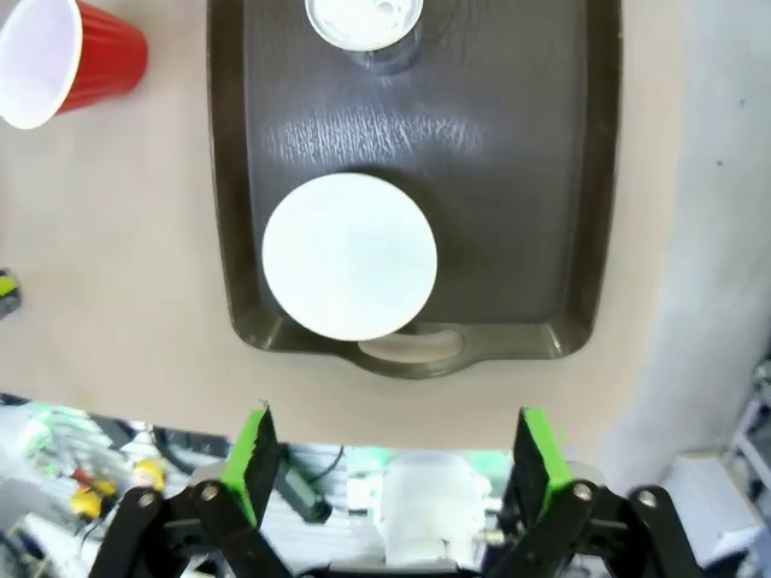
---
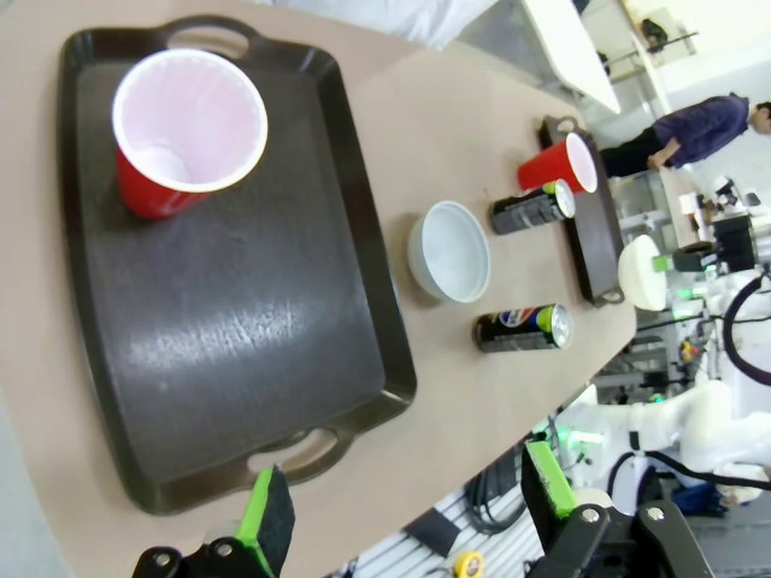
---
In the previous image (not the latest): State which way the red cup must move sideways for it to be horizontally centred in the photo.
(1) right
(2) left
(1) right
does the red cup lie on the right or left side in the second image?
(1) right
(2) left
(1) right
